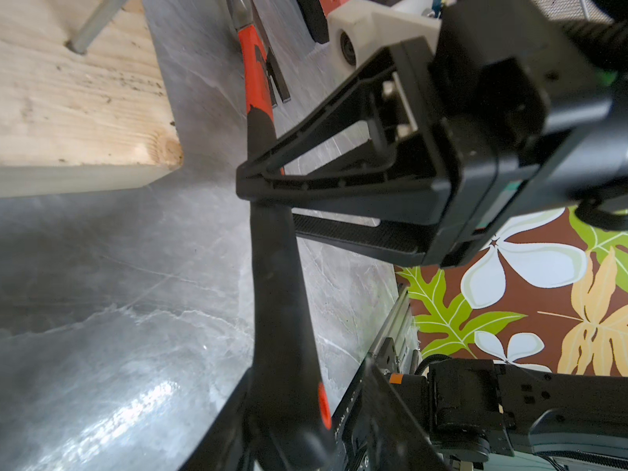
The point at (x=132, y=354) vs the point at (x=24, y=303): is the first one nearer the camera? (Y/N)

N

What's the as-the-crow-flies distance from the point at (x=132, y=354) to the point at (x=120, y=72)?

11.5 cm

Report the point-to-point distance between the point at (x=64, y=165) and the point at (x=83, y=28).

4.2 cm

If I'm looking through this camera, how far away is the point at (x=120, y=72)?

10.0 cm

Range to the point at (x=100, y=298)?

11.8 cm

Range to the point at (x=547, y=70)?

6.0 cm

